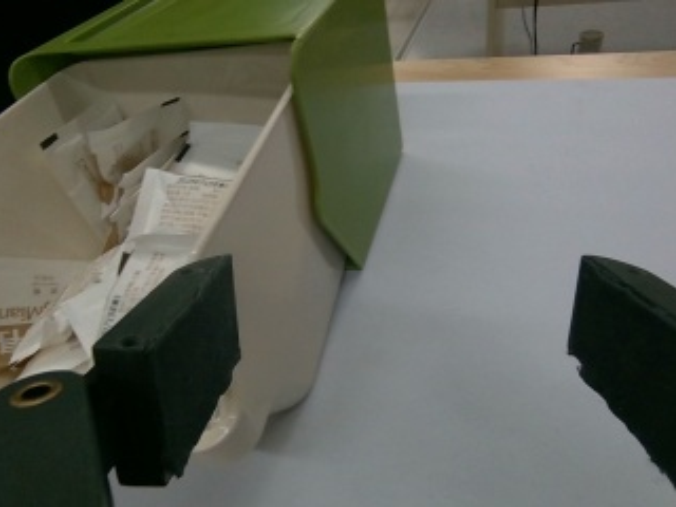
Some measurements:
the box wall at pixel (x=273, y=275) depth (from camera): 17 centimeters.
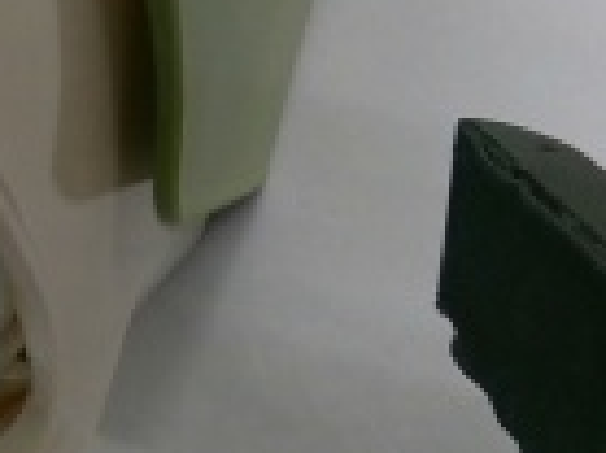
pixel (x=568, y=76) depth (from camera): 16 centimeters.
